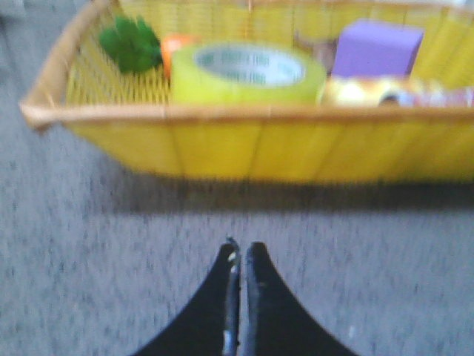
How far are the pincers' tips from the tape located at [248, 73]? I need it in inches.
Close to 8.7in.
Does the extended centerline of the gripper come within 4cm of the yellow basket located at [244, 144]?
yes
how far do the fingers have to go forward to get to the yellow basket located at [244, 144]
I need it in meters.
It's 0.088m.
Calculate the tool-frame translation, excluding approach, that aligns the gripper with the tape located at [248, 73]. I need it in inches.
It's 0.4in right and 1.6in up.
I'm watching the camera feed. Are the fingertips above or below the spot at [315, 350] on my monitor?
The fingertips appear above the spot at [315, 350] in the picture.
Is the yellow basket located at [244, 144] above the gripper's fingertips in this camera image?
Yes.
